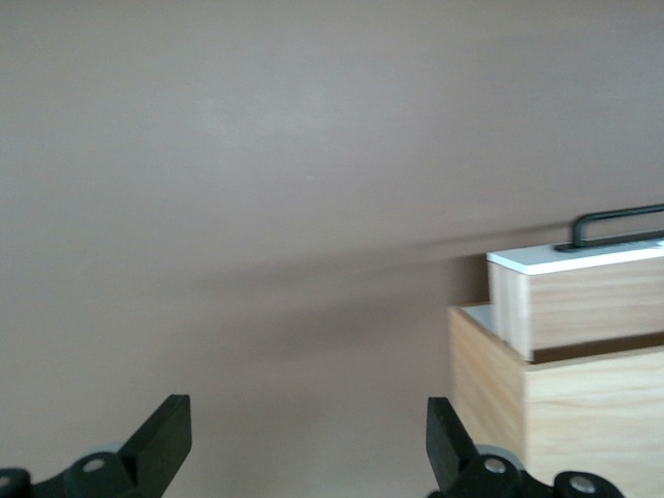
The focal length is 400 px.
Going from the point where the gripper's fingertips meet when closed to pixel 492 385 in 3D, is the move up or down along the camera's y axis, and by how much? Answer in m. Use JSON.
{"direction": "down", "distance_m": 0.087}

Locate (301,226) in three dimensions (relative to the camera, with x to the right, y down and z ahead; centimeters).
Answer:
(-4.4, -3.5, 53.0)

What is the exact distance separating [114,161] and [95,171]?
2.7cm

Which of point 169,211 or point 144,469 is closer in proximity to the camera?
point 144,469

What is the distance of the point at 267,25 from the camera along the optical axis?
479 millimetres

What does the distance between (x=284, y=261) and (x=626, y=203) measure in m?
0.49

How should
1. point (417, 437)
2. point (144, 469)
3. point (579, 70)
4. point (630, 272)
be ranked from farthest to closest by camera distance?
point (417, 437) → point (579, 70) → point (630, 272) → point (144, 469)

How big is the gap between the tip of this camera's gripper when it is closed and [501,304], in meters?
0.34

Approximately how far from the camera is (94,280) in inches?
20.46

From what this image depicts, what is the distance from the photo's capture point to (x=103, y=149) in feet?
1.61

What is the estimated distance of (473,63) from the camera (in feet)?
1.67

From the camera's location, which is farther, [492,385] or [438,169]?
[438,169]

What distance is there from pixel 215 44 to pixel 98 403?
0.50 m

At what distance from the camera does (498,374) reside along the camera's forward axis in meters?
0.43

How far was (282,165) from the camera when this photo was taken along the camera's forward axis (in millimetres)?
513

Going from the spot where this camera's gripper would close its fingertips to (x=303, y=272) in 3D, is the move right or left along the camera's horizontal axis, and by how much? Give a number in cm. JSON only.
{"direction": "left", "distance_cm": 3.2}

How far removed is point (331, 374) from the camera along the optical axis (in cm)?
57.2

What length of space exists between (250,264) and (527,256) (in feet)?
1.10

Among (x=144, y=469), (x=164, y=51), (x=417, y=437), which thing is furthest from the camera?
(x=417, y=437)

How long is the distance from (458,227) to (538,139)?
0.520 feet

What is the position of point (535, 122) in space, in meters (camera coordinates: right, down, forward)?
(0.267, -0.174, 0.530)

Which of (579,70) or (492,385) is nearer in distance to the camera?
(492,385)

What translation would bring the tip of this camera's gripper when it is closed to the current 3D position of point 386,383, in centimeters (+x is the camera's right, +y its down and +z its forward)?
(8.5, 12.6, 41.8)

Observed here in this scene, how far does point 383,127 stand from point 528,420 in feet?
1.21

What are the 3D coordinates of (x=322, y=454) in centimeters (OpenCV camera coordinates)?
(-1.9, 29.9, 59.5)

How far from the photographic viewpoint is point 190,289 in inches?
20.98

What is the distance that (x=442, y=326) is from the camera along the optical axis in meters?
0.57
